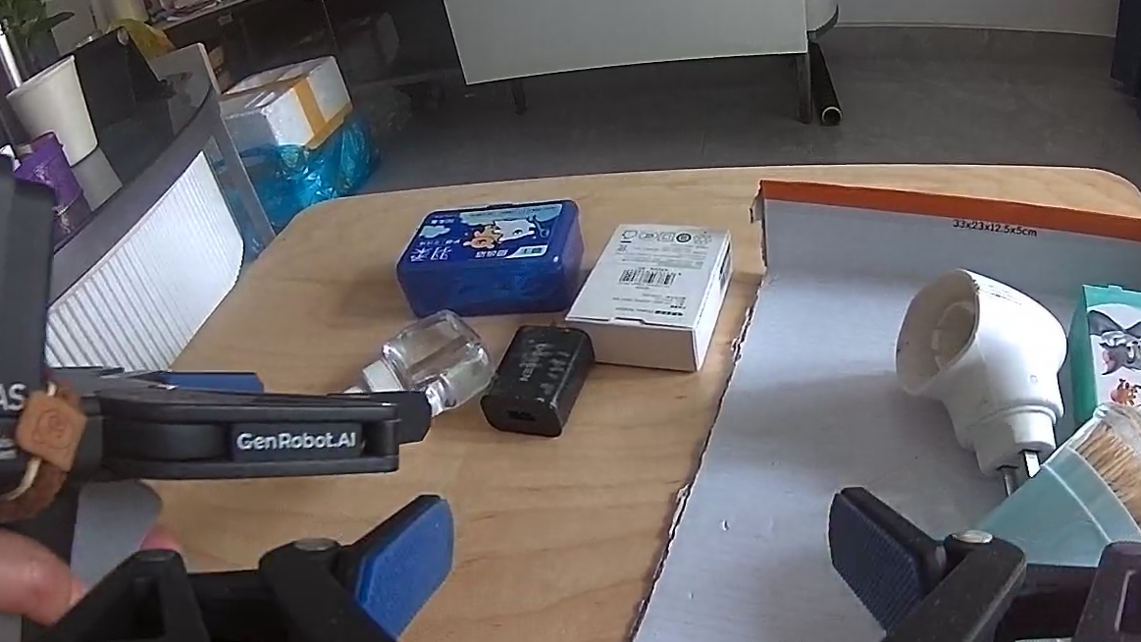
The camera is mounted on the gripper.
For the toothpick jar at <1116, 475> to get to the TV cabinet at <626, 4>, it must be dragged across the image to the left.
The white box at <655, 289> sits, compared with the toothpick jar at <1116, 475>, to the left in the photo.
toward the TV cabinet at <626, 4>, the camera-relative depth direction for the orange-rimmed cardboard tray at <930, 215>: farther
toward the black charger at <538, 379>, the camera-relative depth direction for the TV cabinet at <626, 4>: closer
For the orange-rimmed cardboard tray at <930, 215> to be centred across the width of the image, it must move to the left.
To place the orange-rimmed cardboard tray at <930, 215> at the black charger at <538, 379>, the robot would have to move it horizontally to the left in the image.
